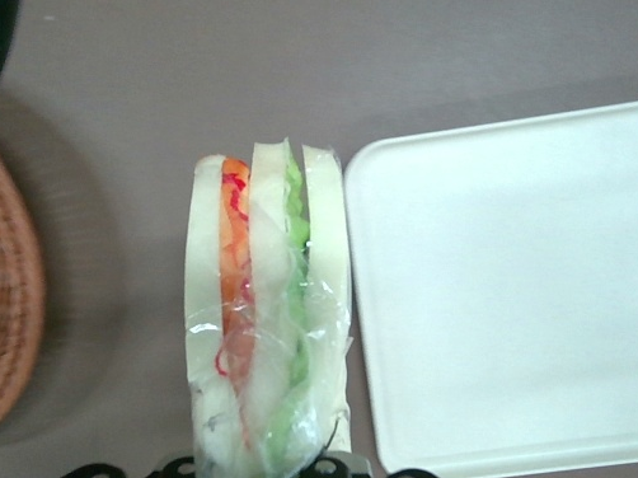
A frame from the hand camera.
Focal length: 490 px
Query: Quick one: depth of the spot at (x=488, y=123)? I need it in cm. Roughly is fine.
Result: Approx. 35 cm
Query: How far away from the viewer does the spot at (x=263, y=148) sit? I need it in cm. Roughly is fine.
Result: Approx. 17 cm
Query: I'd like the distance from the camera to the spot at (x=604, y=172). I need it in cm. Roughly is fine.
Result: Approx. 35 cm
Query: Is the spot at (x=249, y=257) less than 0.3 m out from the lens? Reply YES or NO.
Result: YES
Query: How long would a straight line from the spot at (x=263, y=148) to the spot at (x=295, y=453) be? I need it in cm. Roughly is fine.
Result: Approx. 10 cm
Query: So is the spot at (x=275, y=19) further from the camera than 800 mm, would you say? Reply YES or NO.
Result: NO
